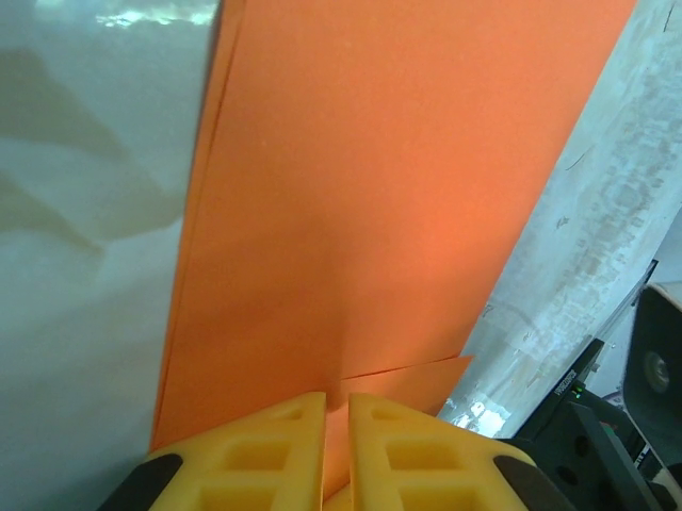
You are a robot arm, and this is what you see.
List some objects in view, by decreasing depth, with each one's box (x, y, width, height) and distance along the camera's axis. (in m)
1. orange paper sheet: [324, 357, 146, 141], 0.135 m
2. black speaker: [622, 285, 60, 181], 0.101 m
3. orange paper sheet: [152, 0, 482, 447], 0.071 m

